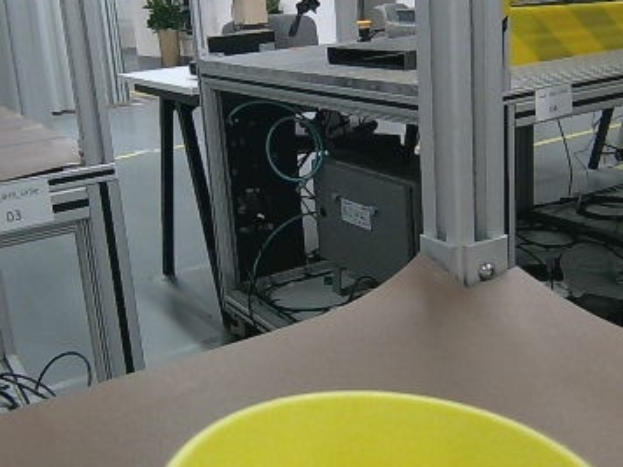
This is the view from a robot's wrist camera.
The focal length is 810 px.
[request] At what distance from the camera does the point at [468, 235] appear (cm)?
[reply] 40.9cm.
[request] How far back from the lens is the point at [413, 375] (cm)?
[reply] 33.8cm.
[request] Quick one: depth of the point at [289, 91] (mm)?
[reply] 1788mm.
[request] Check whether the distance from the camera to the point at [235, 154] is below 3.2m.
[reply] Yes.
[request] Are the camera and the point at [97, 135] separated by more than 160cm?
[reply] No.
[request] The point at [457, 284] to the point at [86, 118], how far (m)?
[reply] 0.628m.
